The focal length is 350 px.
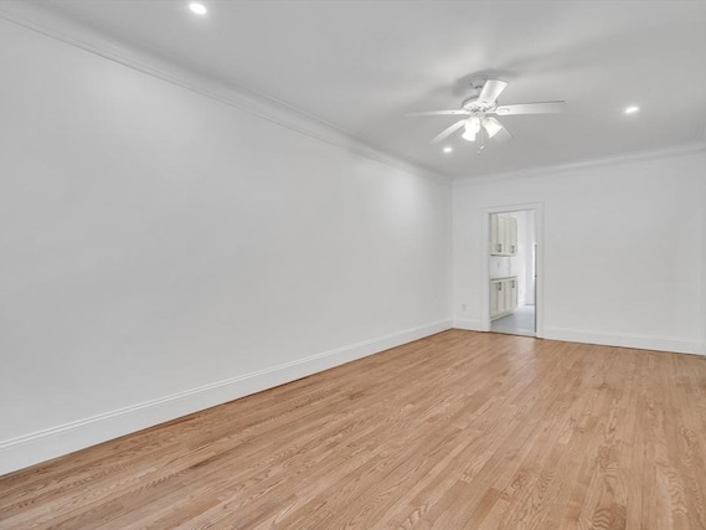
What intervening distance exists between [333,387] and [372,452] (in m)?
1.21

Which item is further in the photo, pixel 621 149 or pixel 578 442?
pixel 621 149

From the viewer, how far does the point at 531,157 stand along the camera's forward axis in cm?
483

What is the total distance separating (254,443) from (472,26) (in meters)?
3.02

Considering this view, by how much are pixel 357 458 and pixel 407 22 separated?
8.83 feet

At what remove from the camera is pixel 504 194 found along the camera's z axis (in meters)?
5.70

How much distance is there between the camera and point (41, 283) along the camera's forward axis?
2.20 metres

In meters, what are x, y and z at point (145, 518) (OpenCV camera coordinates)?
(-0.95, 1.17, 1.68)

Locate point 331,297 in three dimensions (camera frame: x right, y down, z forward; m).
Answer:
(-0.23, 0.36, 3.98)

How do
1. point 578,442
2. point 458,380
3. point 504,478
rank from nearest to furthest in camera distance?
1. point 504,478
2. point 578,442
3. point 458,380

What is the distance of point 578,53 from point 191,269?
327 centimetres

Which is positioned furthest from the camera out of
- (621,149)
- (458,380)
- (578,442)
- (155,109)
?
(621,149)

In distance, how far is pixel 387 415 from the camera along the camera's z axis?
2.73m

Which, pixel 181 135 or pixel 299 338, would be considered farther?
pixel 299 338

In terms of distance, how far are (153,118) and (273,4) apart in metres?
1.23

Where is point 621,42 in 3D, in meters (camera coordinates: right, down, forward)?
(1.81, -1.50, 2.31)

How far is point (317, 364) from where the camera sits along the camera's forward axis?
3.81 m

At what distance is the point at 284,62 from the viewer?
8.83 feet

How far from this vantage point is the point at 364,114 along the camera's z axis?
141 inches

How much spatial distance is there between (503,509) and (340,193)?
3.27 meters

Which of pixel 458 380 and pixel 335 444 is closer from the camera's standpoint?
pixel 335 444

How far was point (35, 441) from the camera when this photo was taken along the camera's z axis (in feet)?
7.08

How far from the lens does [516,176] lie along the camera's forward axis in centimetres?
555
